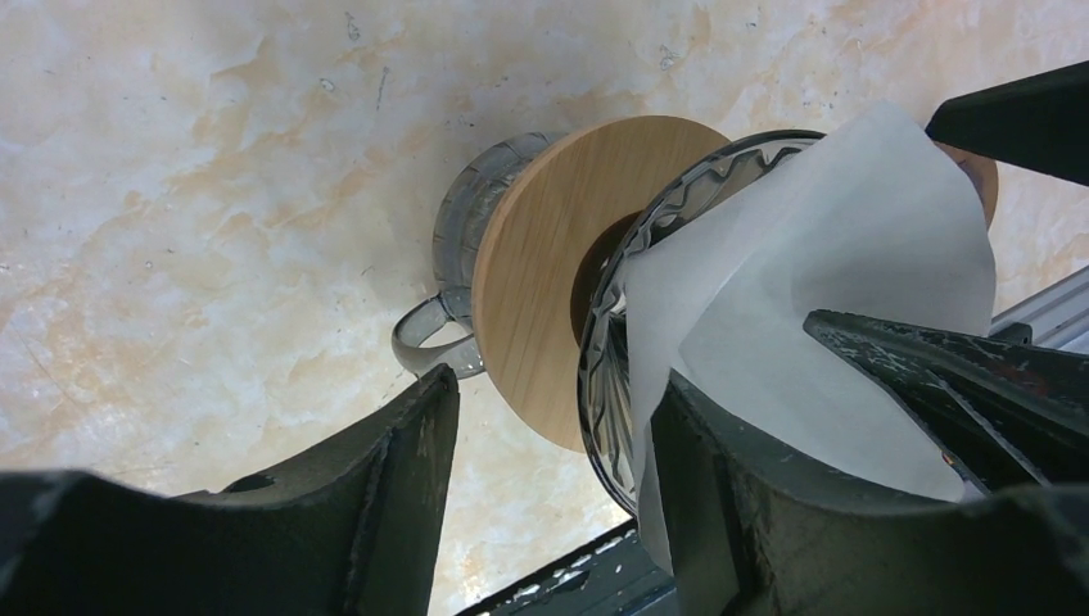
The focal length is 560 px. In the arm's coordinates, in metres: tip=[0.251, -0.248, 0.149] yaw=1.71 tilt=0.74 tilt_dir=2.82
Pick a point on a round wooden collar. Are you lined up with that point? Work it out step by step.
Round wooden collar: at (595, 179)
Going straight down, the gripper lands at: (516, 348)
Gap right in the picture ≈ 0.024 m
Gap up in the picture ≈ 0.052 m
Picture right, in the arm's axes = (cos(yaw), sin(yaw)) = (cos(1.71), sin(1.71)) = (-0.139, 0.990)
Picture up, in the arm's axes = (-sin(yaw), cos(yaw)) = (-0.990, -0.139)
Move = gap right × picture right + gap up × picture up = 0.024 × (-0.139, 0.990) + 0.052 × (-0.990, -0.139) = (-0.055, 0.017) m
Target = tip + move = (0.251, -0.248) + (-0.055, 0.017) = (0.196, -0.231) m
Distance to move = √((-0.055)² + 0.017²) = 0.058 m
Lined up (within 0.02 m)? 0.058 ≥ 0.02, so no
